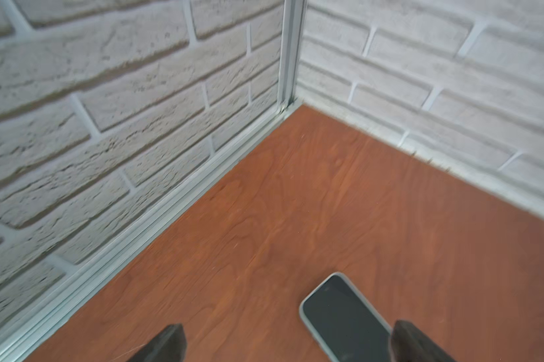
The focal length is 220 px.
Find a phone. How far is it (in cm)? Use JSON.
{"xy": [349, 329], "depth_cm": 26.3}
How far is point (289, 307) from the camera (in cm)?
27.0
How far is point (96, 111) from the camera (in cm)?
22.9
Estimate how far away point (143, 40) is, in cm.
23.3
